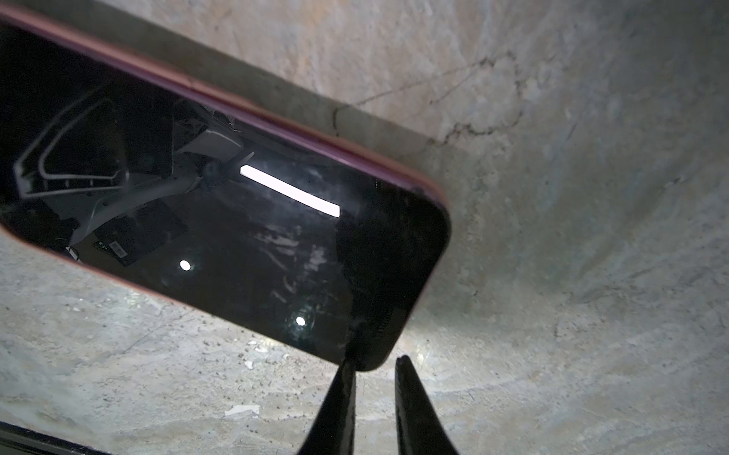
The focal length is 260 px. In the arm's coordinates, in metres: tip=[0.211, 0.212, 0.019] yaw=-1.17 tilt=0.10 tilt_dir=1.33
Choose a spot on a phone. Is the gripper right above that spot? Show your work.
Phone: at (241, 214)
Spot straight below the gripper: (375, 331)
Error right in the image ~ -0.038 m
Error up in the image ~ 0.056 m
Image right, in the arm's axes = (cos(yaw), sin(yaw)) = (cos(-1.17), sin(-1.17)) = (0.390, -0.921)
Image up, in the arm's axes = (-sin(yaw), cos(yaw)) = (0.921, 0.390)
Move = error right * image right + error up * image up = -0.038 * (0.390, -0.921) + 0.056 * (0.921, 0.390) = (0.037, 0.057) m
Target = tip + move = (0.211, 0.212) + (0.037, 0.057) = (0.248, 0.269) m
Length of the move = sqrt(0.037**2 + 0.057**2) = 0.068 m
Lined up (within 0.02 m)? 0.068 >= 0.02, so no
